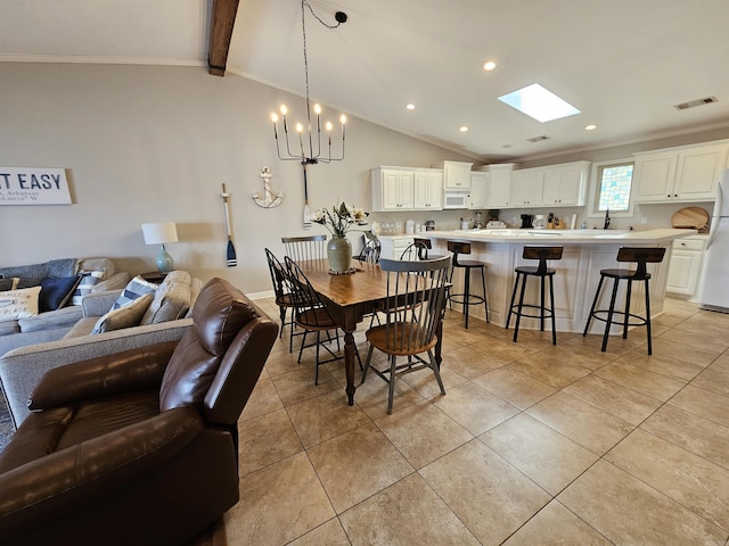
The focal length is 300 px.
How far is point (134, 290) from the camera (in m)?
2.580
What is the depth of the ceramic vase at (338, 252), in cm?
281.6
